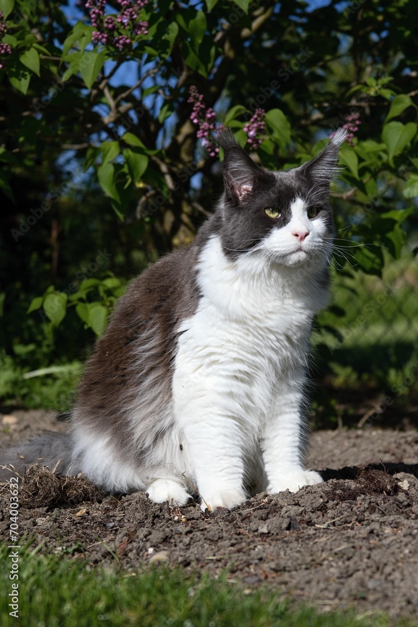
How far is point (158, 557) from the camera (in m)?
2.08
